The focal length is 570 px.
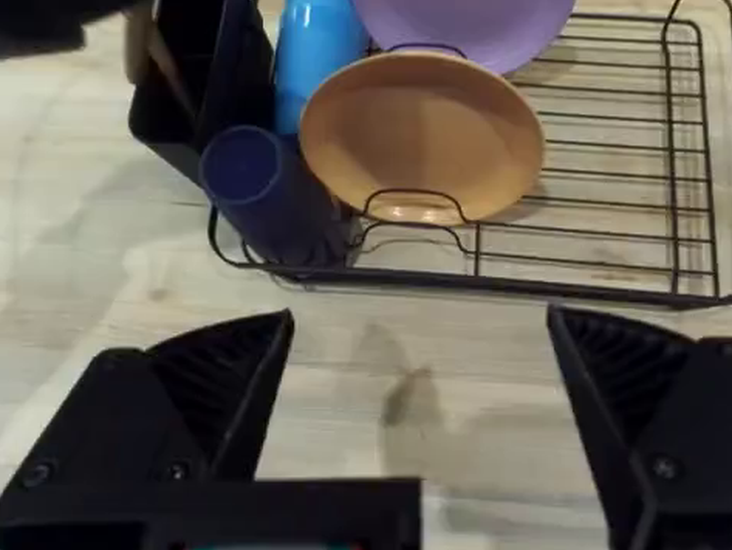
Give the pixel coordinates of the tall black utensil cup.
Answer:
(197,75)

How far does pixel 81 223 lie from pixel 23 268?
61 mm

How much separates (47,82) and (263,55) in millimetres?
237

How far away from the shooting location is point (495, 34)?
0.476 metres

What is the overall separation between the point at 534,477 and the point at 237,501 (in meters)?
0.371

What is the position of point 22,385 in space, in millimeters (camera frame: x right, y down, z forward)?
(-281, 90, 491)

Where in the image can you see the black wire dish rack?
(653,182)

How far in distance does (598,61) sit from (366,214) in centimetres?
26.4

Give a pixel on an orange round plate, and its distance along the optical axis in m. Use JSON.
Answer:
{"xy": [421, 137], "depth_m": 0.414}

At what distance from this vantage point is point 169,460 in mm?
120

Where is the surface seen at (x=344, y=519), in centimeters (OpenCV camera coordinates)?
(-0.3, 4.1, 9.6)

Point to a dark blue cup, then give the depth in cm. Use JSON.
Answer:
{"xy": [259, 182], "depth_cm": 35.5}

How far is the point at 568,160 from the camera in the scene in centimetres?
48.6

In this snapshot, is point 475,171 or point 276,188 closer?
point 276,188

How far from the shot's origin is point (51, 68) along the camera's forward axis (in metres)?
0.576

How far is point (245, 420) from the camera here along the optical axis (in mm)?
146

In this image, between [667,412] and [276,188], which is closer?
[667,412]

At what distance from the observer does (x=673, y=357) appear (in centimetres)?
13.8

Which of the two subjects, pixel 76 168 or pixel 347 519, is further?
pixel 76 168

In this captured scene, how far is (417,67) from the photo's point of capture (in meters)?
0.351

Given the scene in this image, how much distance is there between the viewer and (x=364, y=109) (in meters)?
0.401
